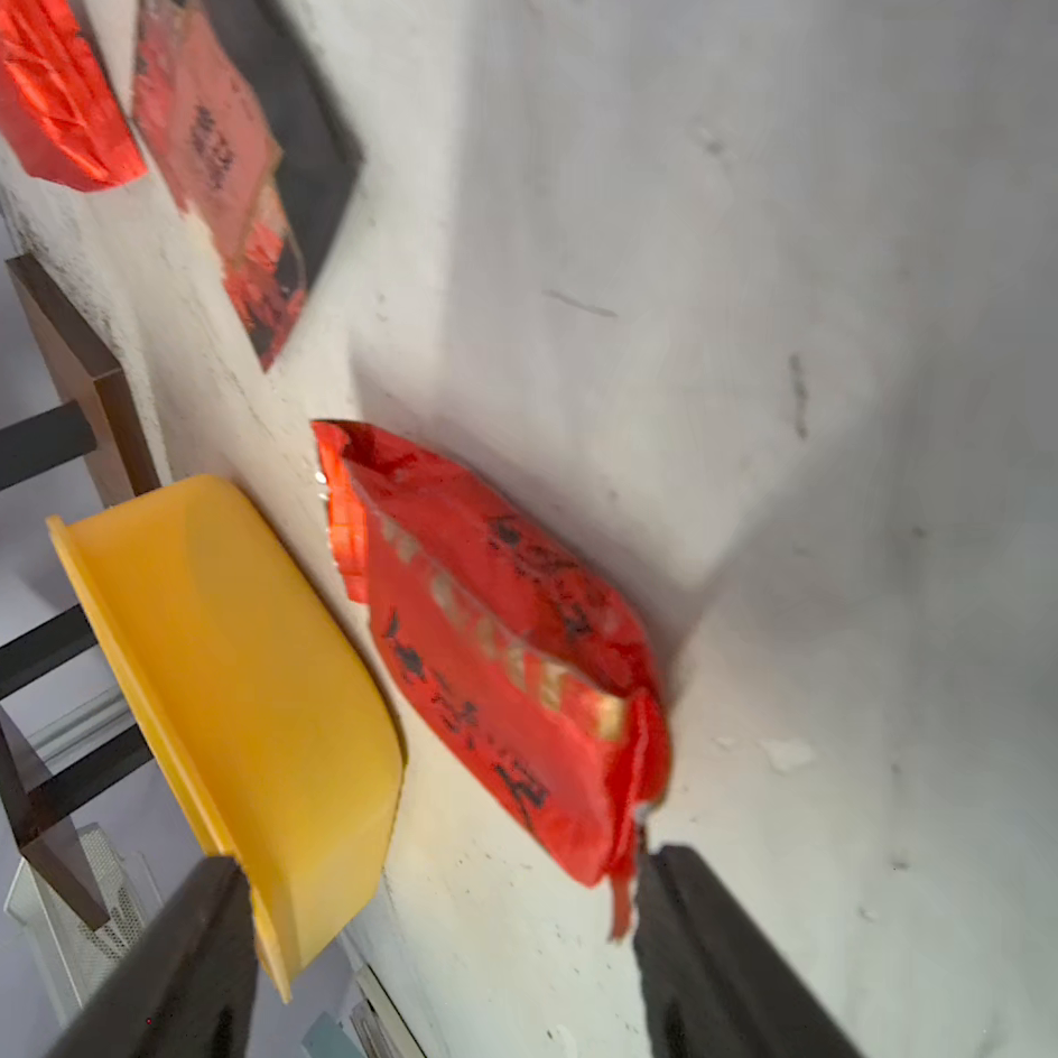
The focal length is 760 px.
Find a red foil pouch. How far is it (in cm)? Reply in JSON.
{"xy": [507, 638], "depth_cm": 12.1}
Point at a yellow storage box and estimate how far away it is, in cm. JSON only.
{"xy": [261, 713], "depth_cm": 22.5}
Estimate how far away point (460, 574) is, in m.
0.13
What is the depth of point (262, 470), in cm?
26.3
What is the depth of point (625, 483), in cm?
11.7
